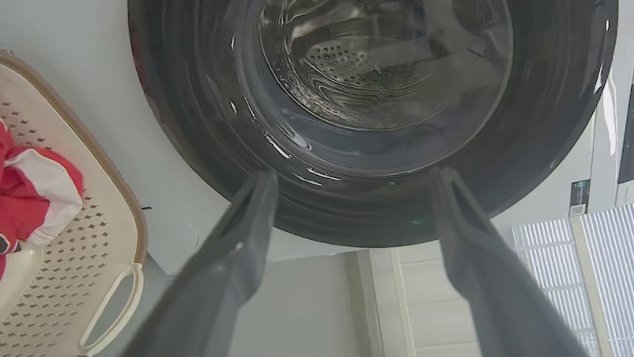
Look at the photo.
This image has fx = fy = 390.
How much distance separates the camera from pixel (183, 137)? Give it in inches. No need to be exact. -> About 19 inches
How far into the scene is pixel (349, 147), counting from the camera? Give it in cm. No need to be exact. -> About 54 centimetres
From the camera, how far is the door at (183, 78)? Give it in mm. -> About 439 millimetres
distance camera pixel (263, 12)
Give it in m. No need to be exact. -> About 0.43 metres
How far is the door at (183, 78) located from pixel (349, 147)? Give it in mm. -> About 222 millimetres
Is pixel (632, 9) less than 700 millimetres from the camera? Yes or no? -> Yes
